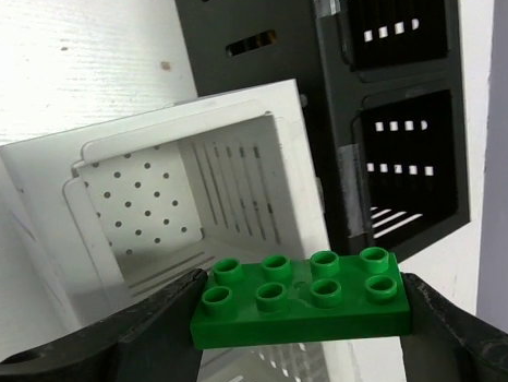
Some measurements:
Would you need to subtract from the white bin near (x=142, y=213)'s x-coordinate to reach the centre's x?
a. no
b. yes
a
If the white bin near (x=142, y=213) were shoved to the left across the picture, would it head toward the middle or the edge?
a. the edge
b. the middle
a
